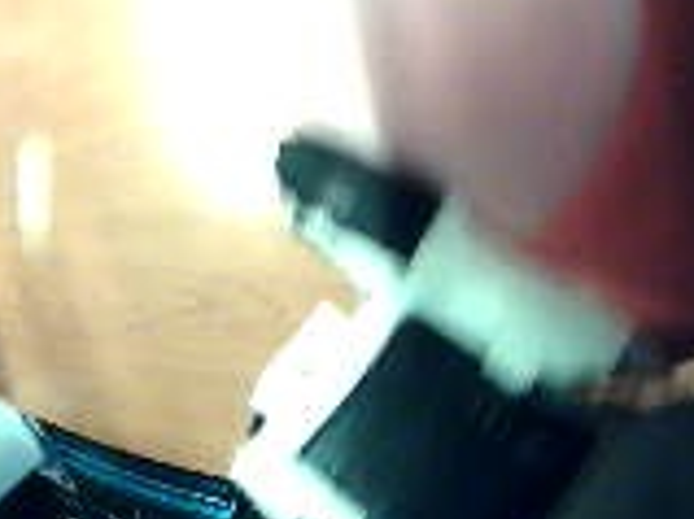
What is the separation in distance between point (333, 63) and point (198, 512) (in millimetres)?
393

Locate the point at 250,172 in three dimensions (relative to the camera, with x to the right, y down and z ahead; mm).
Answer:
(-35, -33, 117)

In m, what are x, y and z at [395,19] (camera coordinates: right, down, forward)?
(0.022, -0.080, 0.099)

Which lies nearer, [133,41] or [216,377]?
[133,41]

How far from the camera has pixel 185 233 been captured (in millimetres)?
126

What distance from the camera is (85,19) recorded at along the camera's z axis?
8.8cm

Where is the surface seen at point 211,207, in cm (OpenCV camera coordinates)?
(-5.3, -2.1, 12.2)

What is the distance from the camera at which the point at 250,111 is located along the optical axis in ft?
0.357

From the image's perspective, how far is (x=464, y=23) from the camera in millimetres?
99

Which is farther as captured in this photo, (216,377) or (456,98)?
(216,377)

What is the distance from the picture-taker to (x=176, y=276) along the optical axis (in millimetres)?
134

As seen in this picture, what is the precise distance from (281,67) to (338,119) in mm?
28

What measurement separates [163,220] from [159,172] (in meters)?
0.022

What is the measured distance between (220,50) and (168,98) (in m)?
0.029

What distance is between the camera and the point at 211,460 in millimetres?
179

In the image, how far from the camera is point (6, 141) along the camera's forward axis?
0.106 m

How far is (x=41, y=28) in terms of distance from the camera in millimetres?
86

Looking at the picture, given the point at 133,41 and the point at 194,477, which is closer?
the point at 133,41

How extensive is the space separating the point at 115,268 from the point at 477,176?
0.537 feet

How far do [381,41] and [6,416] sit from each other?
49.0 cm

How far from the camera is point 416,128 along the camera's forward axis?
4.42 inches
